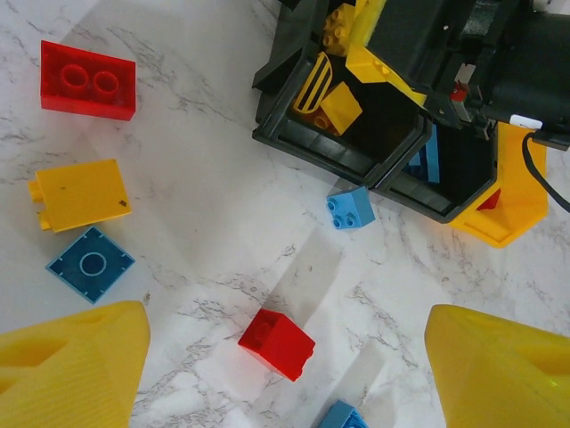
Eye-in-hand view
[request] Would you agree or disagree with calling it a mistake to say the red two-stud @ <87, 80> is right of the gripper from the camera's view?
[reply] agree
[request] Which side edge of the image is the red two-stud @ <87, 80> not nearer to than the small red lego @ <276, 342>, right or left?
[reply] right
